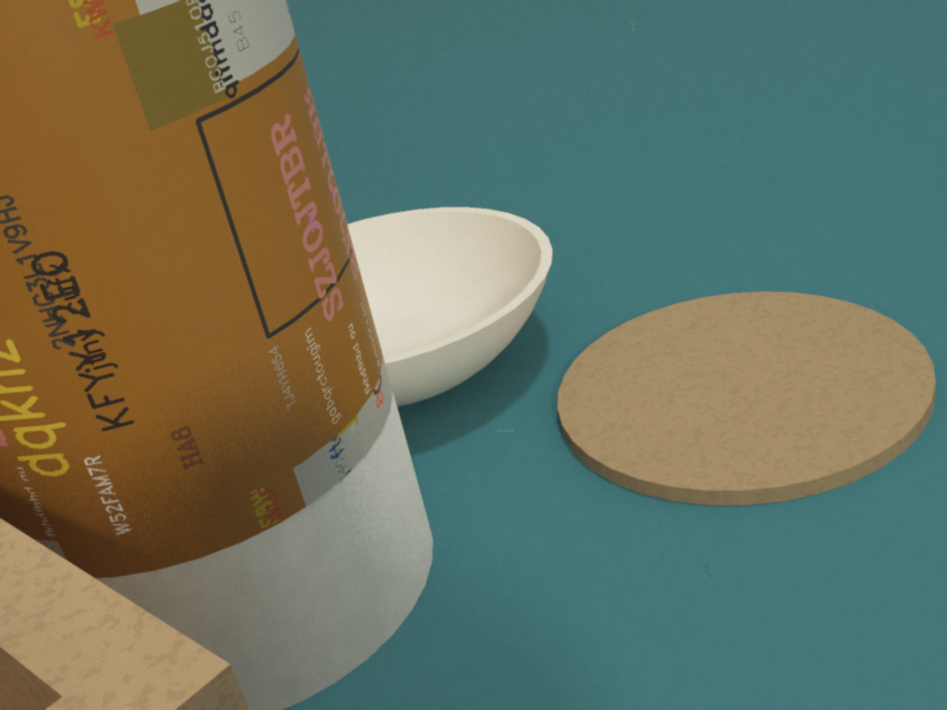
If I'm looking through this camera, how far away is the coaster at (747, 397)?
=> The estimated depth of the coaster at (747, 397) from the camera is 10.8 inches.
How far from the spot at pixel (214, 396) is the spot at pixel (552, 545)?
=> In the real scene, the spot at pixel (552, 545) and the spot at pixel (214, 396) are separated by 3.6 inches, point to point.
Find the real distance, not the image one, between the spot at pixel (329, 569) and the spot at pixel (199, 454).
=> The direct distance between the spot at pixel (329, 569) and the spot at pixel (199, 454) works out to 1.5 inches.
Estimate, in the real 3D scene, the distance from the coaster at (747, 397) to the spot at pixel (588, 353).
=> Between the coaster at (747, 397) and the spot at pixel (588, 353), the distance is 1.9 inches.
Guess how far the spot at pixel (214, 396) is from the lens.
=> The spot at pixel (214, 396) has a depth from the camera of 7.5 inches.
